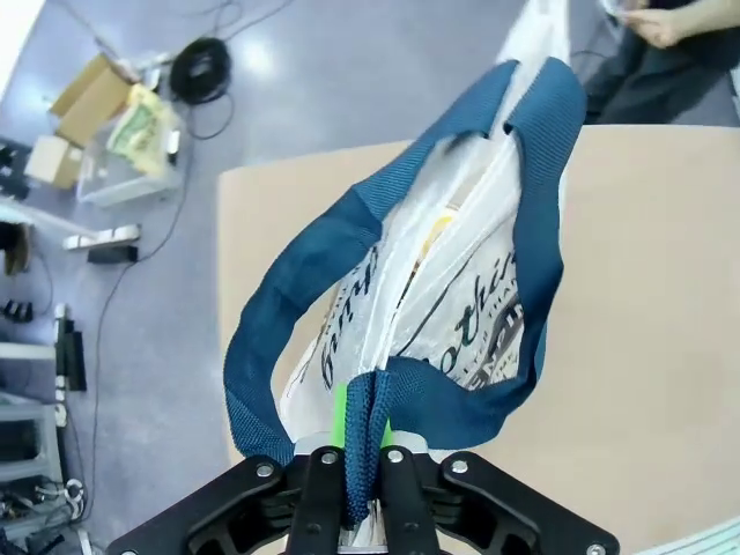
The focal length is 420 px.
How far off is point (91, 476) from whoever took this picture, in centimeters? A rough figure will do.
About 144cm.
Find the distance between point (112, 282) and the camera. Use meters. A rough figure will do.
Point (112, 282) sits about 1.52m away.
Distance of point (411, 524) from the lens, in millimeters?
About 78mm.
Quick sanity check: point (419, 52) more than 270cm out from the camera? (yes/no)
No
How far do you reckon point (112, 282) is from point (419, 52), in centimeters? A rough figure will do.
~150cm
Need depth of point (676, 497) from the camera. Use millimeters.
Around 379mm.
